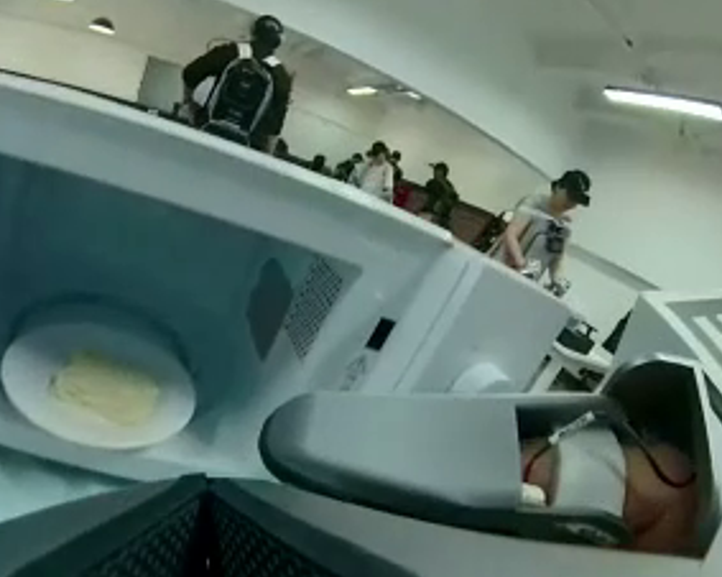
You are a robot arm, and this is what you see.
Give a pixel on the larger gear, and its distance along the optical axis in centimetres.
I can't see the larger gear here.
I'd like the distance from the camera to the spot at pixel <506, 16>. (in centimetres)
403.8 cm
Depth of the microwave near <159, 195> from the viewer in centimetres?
16.4 cm
